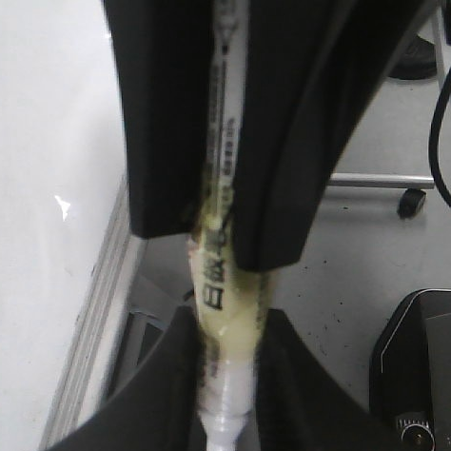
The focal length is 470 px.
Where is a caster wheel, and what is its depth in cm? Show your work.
Position in the image: (411, 202)
Endpoints: (406, 218), (415, 190)
Size in the image = √((415 - 406)² + (218 - 190)²) = 29 px
Physical size ≈ 6.1 cm
Depth = focal length · physical size / size in the image = 470 · 6.1 / 29 = 98.9 cm
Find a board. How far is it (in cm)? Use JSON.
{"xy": [3, 190], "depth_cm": 19.6}
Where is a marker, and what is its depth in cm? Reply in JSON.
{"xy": [219, 286], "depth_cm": 9.0}
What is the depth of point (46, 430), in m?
0.181
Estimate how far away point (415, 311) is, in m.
0.867
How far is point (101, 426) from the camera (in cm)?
6.6
